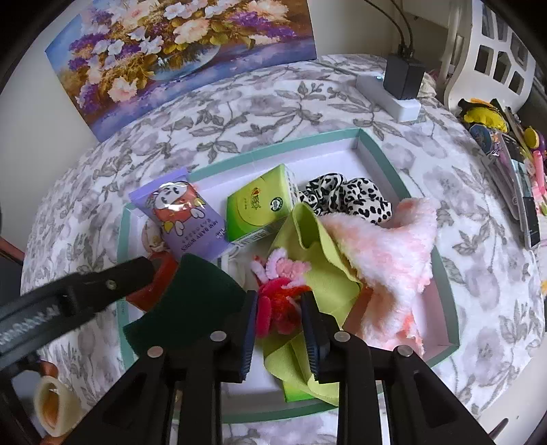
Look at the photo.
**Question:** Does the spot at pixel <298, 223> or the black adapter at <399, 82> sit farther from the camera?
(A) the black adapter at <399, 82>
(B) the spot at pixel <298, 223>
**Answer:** (A)

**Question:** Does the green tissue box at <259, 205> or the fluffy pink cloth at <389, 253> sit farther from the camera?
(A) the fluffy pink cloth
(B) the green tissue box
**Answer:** (B)

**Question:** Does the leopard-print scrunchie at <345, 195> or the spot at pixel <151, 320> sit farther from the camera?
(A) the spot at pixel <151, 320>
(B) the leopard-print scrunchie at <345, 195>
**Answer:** (B)

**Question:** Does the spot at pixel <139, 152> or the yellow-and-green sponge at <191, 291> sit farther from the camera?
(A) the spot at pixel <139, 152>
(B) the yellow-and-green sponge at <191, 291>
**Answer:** (A)

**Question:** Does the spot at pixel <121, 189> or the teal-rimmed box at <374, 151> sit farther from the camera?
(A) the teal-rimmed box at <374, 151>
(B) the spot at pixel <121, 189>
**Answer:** (B)

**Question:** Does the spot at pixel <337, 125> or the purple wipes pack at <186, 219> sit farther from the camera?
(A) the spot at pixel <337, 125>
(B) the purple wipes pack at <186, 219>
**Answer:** (A)

